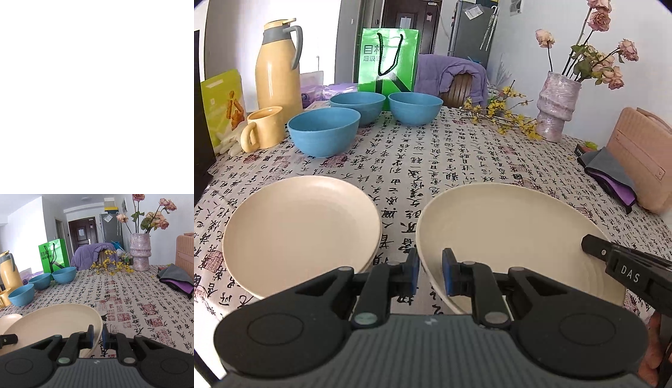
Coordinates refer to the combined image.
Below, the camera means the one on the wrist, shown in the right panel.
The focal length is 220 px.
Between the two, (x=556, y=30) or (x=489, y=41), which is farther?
(x=489, y=41)

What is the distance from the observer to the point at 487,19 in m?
2.269

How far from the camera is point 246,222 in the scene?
0.207 m

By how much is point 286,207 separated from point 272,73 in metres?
0.433

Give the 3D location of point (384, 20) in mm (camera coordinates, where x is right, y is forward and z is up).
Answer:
(-1020, 3570, 3813)

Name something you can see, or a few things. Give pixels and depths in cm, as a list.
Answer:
- plate [517, 239]: 21.7 cm

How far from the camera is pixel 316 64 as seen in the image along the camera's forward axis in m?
2.217

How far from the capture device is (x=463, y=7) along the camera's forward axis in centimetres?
219.1

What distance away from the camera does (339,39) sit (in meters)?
2.163

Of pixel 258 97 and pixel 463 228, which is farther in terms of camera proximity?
pixel 258 97

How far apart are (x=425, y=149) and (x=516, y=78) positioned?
183.9cm

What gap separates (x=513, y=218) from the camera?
0.229m

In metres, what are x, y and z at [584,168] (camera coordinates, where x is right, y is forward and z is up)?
(0.454, 0.552, 0.091)

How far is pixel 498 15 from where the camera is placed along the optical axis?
2.158 metres

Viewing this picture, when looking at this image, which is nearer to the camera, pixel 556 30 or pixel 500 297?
pixel 500 297

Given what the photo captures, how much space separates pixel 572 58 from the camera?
0.456m

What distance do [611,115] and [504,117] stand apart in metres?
0.547

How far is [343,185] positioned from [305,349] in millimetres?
269
